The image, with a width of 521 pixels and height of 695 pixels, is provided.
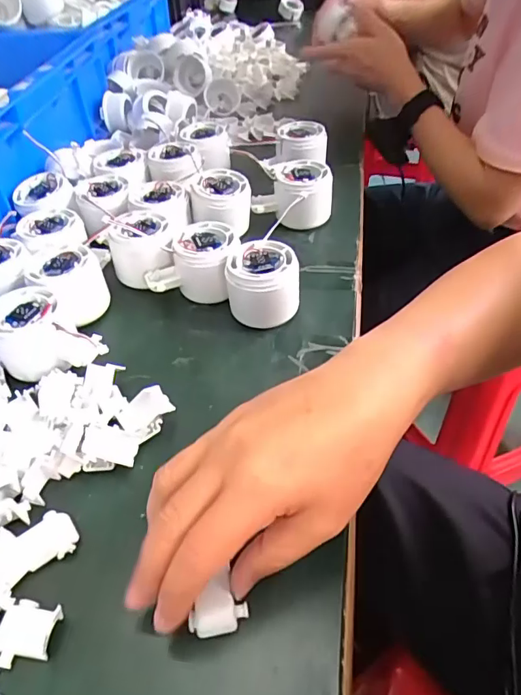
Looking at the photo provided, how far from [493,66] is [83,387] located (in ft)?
2.122

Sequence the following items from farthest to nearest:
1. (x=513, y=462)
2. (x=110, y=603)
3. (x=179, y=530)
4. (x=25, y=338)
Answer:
(x=513, y=462) → (x=25, y=338) → (x=110, y=603) → (x=179, y=530)

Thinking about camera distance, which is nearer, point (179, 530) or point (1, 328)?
point (179, 530)

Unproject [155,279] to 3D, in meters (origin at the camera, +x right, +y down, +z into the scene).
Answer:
(-0.091, -0.058, 0.427)

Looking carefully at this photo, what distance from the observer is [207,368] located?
382 millimetres

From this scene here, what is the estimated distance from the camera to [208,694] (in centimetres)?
22.9

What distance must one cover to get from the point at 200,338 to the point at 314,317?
0.095 m

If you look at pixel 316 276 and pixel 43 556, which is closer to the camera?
pixel 43 556

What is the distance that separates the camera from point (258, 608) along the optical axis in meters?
0.254

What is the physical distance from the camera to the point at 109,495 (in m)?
0.306

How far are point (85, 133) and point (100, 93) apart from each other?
0.213 feet

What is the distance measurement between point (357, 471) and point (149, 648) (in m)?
0.137

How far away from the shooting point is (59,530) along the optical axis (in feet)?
0.936

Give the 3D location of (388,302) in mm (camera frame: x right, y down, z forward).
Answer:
(294, -105, 1138)

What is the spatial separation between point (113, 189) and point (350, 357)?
34.7 cm

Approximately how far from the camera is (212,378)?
37.5 centimetres

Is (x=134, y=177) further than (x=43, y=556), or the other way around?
(x=134, y=177)

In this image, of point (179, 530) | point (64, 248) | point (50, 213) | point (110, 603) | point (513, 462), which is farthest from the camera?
point (513, 462)

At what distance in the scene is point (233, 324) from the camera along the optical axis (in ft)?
1.346

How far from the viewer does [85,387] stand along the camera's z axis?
356mm

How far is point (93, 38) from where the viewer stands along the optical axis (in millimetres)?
615

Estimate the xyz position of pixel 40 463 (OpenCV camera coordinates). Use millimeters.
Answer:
(-133, 70, 299)

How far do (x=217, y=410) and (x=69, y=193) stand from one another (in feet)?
0.956
